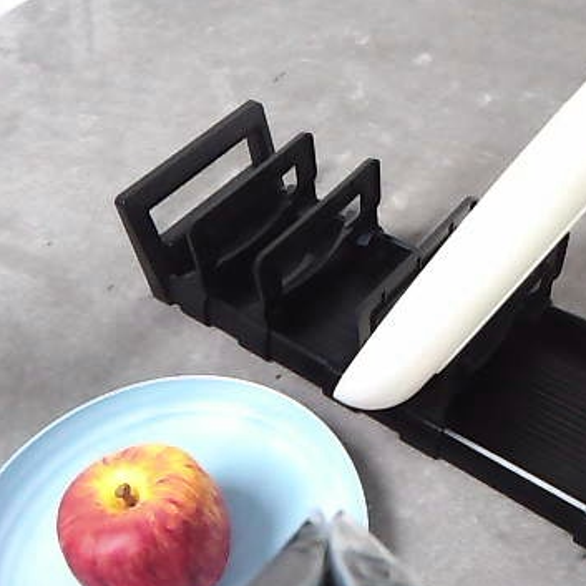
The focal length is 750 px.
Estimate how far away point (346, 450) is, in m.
0.402
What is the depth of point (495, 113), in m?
0.570
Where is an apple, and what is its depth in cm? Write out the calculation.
Pixel: (143, 522)
Edges: (66, 562), (224, 499)
Span in the image = √((224 - 66)² + (562 - 499)²) = 170 px
True span ≈ 7.0 cm
Depth = focal length × true span / span in the image = 750 × 7.0 / 170 = 30.9 cm
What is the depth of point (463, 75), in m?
0.607
